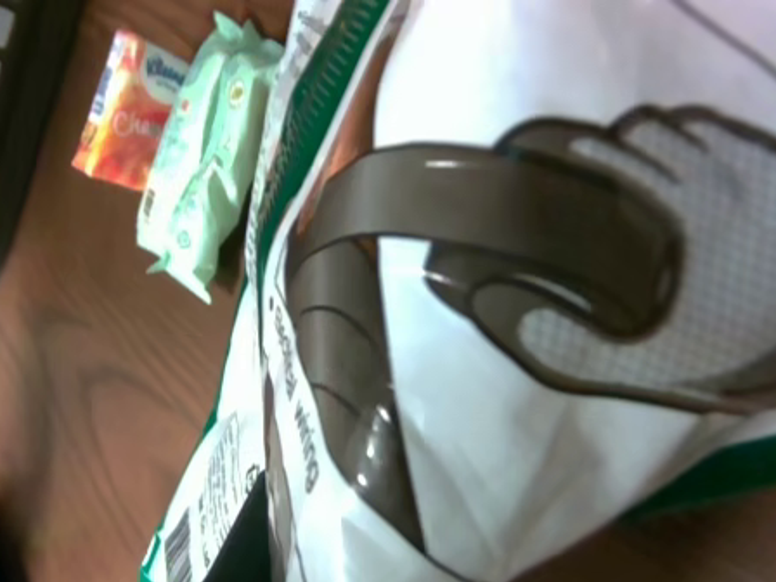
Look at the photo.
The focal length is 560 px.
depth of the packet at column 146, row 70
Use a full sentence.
In camera coordinates, the packet at column 146, row 70 has a depth of 27.9 centimeters.
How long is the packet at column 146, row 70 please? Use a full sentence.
The object referred to as the packet at column 146, row 70 is roughly 7.1 centimeters long.
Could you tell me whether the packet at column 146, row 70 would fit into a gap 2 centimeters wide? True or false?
False
